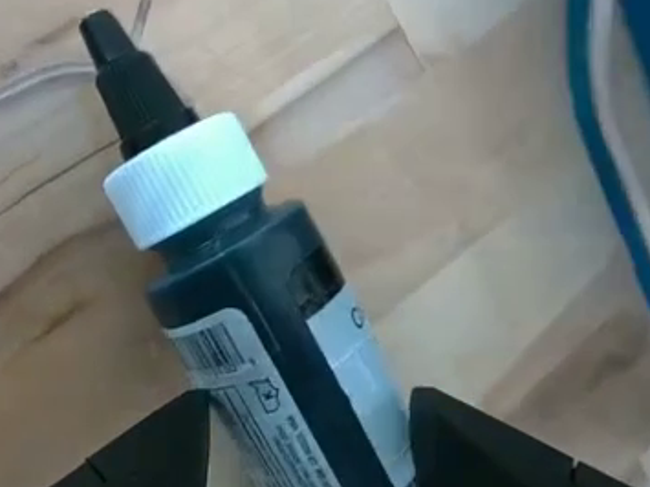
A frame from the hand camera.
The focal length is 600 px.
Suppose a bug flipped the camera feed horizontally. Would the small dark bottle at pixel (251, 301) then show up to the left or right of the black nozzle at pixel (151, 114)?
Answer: Left.
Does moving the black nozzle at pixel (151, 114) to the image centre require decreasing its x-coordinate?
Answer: No.
